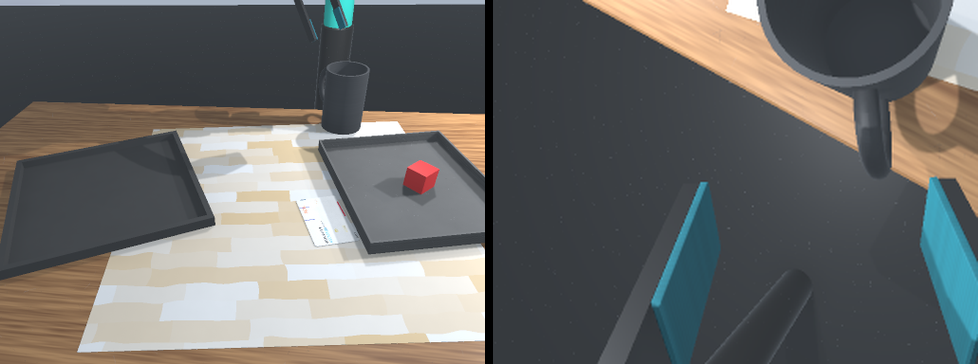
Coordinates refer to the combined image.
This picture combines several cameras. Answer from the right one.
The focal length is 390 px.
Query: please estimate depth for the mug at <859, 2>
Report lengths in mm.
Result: 203 mm
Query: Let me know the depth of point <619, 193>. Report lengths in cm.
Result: 129.1 cm
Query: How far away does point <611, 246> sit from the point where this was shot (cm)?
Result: 132.8 cm
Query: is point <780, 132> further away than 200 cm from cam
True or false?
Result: False
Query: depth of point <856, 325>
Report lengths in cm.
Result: 102.3 cm
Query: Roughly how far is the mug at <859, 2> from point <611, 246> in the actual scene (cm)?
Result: 123.6 cm
